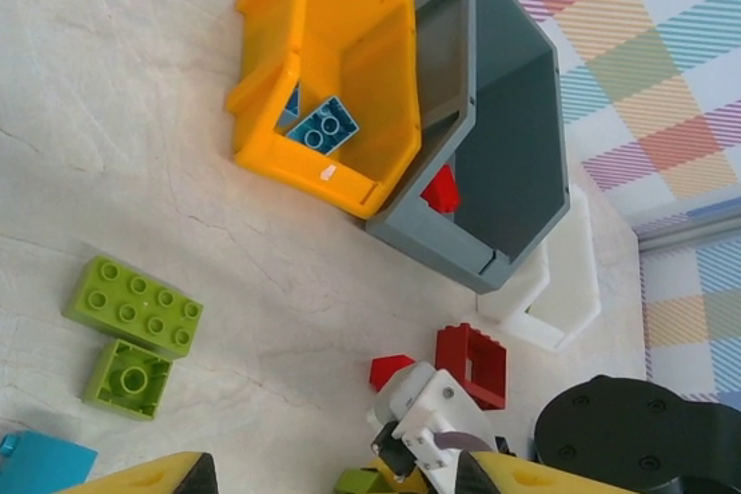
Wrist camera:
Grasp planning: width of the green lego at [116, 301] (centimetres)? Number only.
3.3
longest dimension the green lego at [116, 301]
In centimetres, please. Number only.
6.5
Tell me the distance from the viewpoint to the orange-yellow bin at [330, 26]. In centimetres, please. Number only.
43.1
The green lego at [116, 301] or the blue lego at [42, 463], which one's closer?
blue lego
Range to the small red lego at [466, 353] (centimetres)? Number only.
44.3
